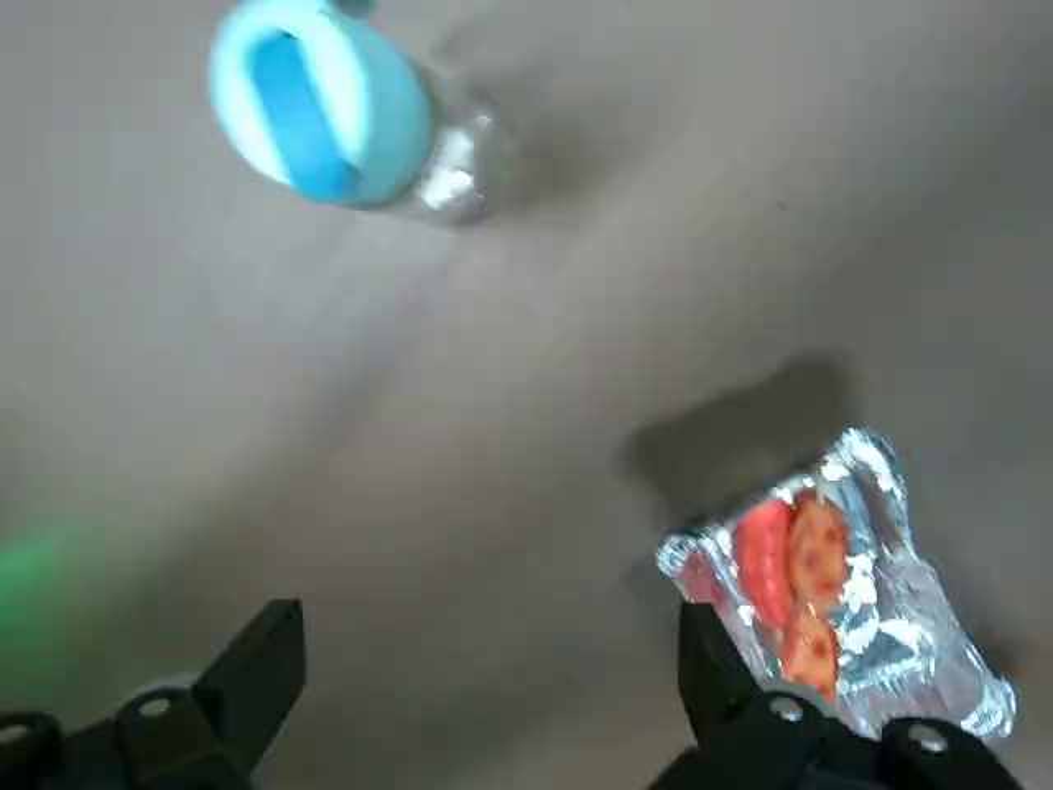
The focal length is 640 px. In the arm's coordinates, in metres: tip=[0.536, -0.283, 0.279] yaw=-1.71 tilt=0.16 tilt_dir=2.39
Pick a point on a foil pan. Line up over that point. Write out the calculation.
Foil pan: pixel (909, 662)
Where the gripper would land: (564, 371)
Gap right in the image ≈ 0.244 m
Gap up in the image ≈ -0.199 m
Image right, in the arm's axes = (cos(yaw), sin(yaw)) = (cos(-1.71), sin(-1.71)) = (-0.139, -0.990)
Image up, in the arm's axes = (-sin(yaw), cos(yaw)) = (0.990, -0.139)
Move = gap right × image right + gap up × image up = 0.244 × (-0.139, -0.990) + (-0.199) × (0.990, -0.139) = (-0.231, -0.214) m
Target = tip + move = (0.536, -0.283) + (-0.231, -0.214) = (0.305, -0.497) m
Length of the move = √((-0.231)² + (-0.214)²) = 0.315 m
Lined up before the move (within 0.02 m)? 0.315 ≥ 0.02, so no
